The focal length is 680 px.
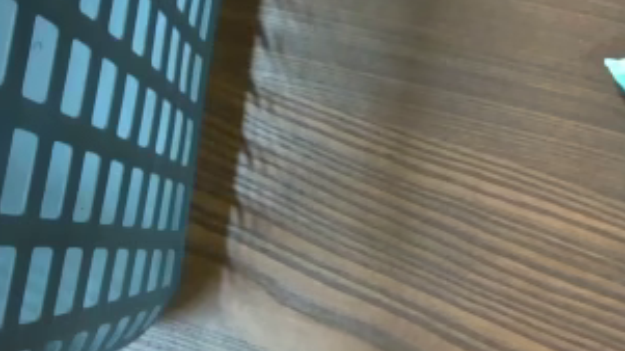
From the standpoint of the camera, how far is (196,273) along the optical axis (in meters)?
0.427

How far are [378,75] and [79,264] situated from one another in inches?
8.65

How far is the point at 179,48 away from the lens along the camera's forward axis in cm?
35.0

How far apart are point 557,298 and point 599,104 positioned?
0.117 m

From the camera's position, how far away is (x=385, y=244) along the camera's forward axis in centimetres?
40.4

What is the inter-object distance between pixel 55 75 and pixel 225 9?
0.232 meters

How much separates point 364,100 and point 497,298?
14.4 cm

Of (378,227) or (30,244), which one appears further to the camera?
(378,227)

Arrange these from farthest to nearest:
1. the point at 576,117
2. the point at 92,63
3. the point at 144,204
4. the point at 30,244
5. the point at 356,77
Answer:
the point at 356,77, the point at 576,117, the point at 144,204, the point at 92,63, the point at 30,244

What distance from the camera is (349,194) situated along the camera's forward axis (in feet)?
1.354

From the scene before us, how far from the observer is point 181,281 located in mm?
427

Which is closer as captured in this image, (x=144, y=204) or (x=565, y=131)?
(x=144, y=204)

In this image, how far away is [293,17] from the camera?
1.433ft

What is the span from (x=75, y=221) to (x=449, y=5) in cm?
26.3

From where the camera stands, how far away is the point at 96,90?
0.859 feet

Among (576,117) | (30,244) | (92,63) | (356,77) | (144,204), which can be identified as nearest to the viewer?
(30,244)

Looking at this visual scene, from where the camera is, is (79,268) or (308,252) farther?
(308,252)

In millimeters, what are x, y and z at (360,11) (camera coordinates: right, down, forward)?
(31, -104, 428)

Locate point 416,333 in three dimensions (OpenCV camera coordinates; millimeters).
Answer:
(62, 93, 393)

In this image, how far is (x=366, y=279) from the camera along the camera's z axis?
0.404 meters

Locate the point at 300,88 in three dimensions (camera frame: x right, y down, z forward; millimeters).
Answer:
(-7, -55, 429)

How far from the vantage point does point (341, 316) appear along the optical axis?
404 mm

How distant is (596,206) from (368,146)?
0.461ft
